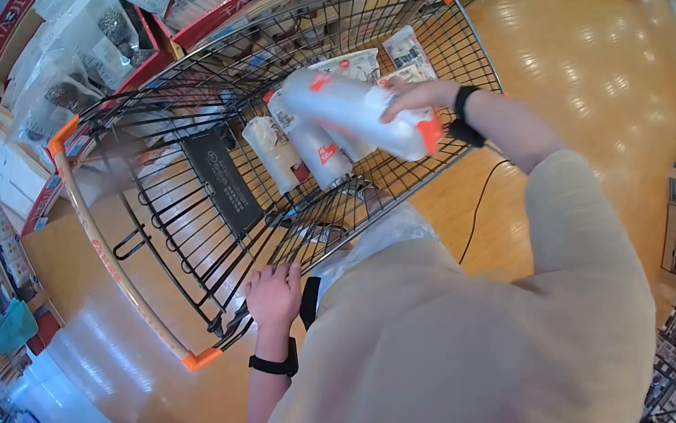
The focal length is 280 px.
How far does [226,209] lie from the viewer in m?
0.628

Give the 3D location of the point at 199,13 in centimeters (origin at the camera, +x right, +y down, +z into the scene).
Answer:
(-27.8, -38.4, 39.9)

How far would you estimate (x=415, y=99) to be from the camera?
463 millimetres

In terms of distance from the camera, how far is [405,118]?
0.479 meters

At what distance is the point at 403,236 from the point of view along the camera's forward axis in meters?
0.606

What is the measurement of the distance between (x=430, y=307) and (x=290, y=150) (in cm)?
68.3

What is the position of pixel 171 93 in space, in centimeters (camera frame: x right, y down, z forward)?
(-50.0, -34.7, 67.3)

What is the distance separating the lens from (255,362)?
1.403 feet

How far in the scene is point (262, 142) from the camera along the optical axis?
31.82 inches

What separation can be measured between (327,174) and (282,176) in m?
0.139

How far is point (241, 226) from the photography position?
2.148 ft

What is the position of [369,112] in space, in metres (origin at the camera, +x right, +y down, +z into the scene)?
(0.058, -0.185, 0.503)

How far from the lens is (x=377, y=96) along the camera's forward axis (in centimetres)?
49.8

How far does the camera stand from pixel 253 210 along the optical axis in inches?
28.30
